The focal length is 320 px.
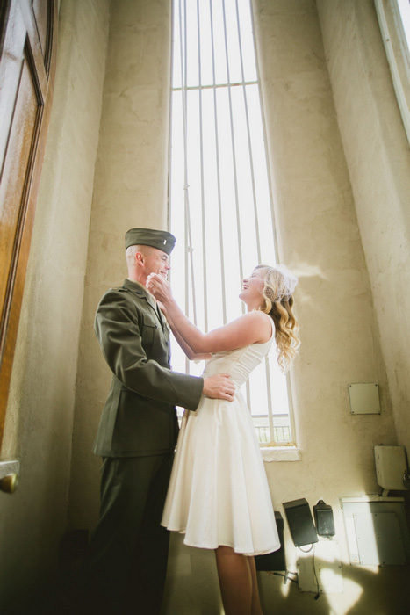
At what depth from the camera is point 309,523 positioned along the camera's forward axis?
5.52ft

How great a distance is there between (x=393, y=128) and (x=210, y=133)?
138cm

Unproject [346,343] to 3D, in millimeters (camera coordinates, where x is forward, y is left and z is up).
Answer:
(2021, -887, -223)

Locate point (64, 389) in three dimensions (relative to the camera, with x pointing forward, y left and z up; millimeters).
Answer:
(1862, 812, -475)

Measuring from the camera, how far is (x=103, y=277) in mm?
2191

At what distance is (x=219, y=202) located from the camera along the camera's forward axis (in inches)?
96.8

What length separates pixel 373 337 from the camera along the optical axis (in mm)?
2020

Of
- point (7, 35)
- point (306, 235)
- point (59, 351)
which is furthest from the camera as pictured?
point (306, 235)

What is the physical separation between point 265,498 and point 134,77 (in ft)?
10.7

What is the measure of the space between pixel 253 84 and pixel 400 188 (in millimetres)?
1776

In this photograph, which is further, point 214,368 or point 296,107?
point 296,107

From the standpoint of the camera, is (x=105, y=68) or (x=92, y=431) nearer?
(x=92, y=431)

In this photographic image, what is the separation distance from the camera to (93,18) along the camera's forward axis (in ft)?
8.64

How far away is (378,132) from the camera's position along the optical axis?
1.97 metres

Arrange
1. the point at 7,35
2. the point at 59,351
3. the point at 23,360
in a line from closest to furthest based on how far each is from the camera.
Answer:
the point at 7,35 → the point at 23,360 → the point at 59,351

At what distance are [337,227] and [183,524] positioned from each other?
2.00 meters

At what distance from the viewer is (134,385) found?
1.26 metres

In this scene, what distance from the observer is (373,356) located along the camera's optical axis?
1987 mm

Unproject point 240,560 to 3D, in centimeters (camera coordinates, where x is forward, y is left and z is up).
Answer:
(119, -13, -93)

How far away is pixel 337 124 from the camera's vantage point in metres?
2.51

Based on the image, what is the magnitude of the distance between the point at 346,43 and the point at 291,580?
351 cm

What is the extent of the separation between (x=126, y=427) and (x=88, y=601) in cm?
60

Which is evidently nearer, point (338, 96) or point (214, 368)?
point (214, 368)
